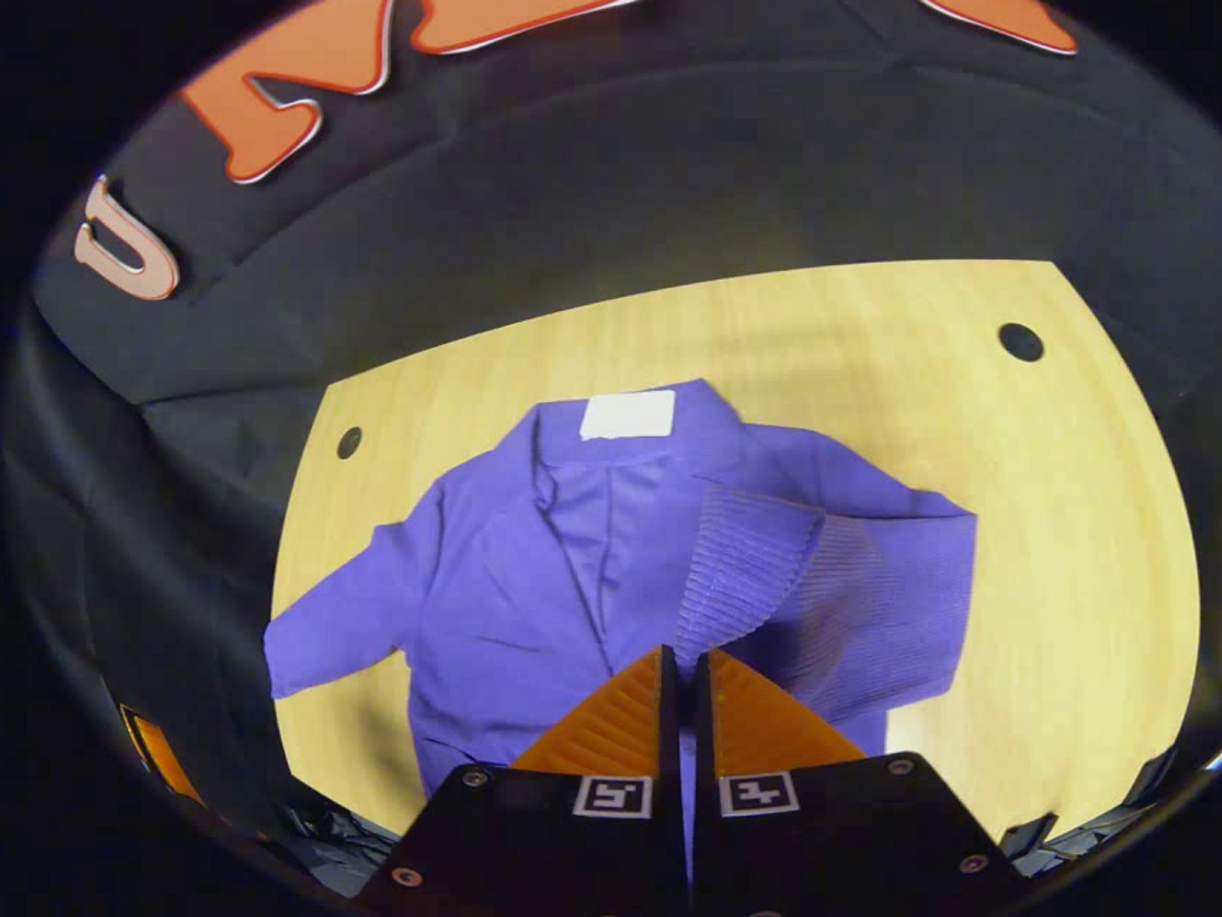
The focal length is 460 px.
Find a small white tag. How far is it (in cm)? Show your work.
Pixel: (630, 415)
Opposite edges: (584, 416), (674, 412)
Span in pixels = √((674 − 584)² + (416 − 412)²) = 90 px
Physical span ≈ 8.7 cm
Distance = focal length × physical span / span in pixels = 460 × 8.7 / 90 = 44.5 cm
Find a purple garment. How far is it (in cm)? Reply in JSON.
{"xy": [586, 551], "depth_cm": 37.7}
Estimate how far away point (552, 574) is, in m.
0.373
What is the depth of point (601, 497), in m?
0.398
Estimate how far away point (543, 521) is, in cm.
39.1
